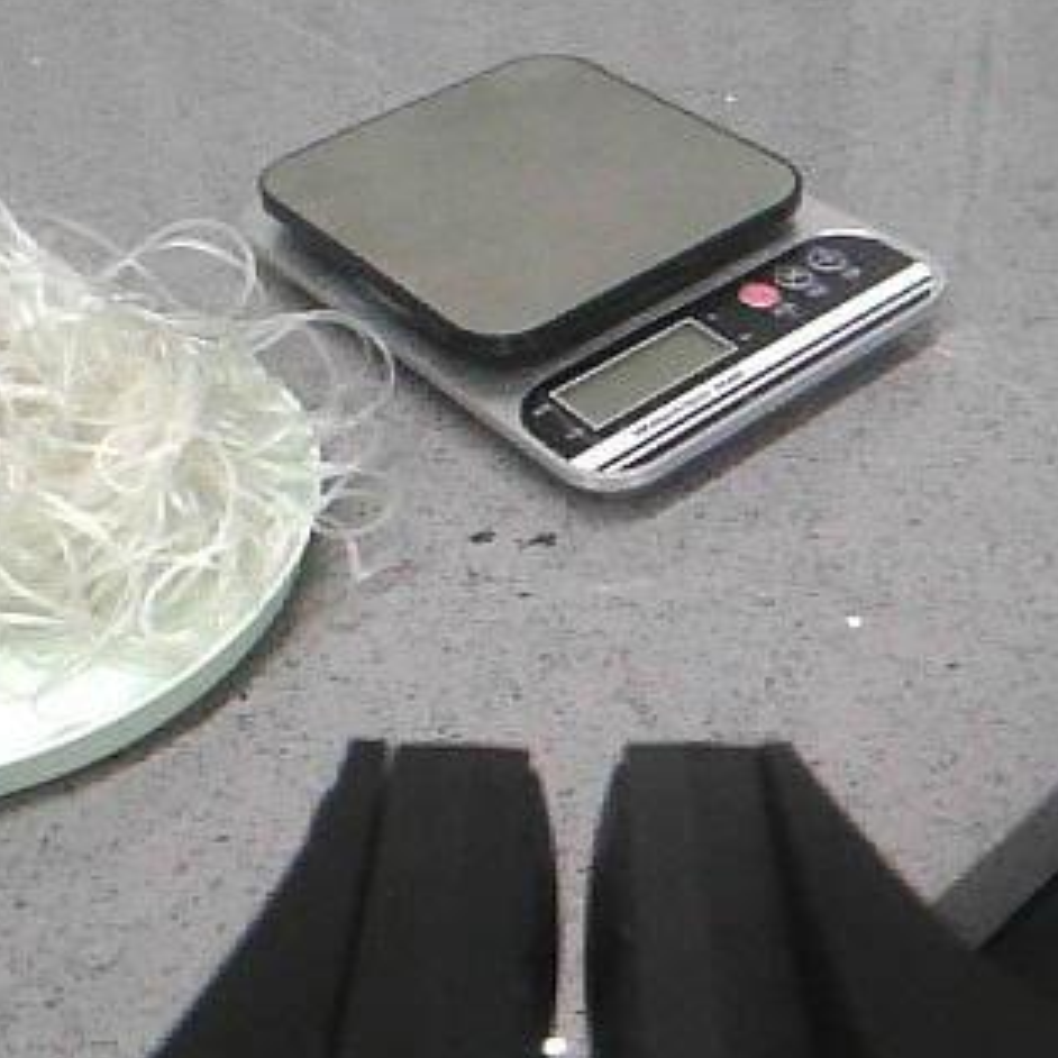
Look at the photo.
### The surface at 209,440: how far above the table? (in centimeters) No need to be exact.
about 5 centimetres

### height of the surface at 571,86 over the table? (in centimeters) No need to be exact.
about 4 centimetres

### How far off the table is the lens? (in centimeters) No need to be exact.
about 30 centimetres

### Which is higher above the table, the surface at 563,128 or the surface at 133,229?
the surface at 563,128

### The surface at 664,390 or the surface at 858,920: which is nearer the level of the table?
the surface at 664,390

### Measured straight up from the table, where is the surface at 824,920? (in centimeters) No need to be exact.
about 22 centimetres

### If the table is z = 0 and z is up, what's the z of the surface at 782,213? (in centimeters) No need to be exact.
about 3 centimetres

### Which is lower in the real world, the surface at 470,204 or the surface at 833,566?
the surface at 833,566

